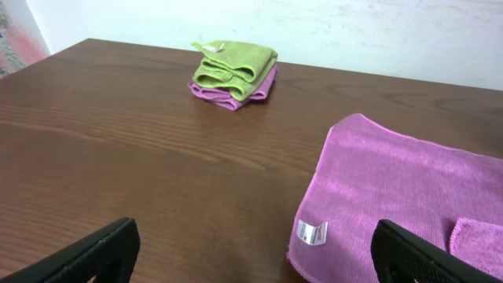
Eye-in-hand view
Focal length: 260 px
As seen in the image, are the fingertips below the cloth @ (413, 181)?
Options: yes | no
yes
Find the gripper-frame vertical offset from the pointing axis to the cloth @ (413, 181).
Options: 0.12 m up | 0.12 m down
0.12 m down
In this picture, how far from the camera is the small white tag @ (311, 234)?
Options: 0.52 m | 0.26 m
0.26 m
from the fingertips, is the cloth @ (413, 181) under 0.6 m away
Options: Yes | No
Yes
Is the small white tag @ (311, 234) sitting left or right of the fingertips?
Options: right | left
right
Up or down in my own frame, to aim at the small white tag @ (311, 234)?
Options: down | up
down
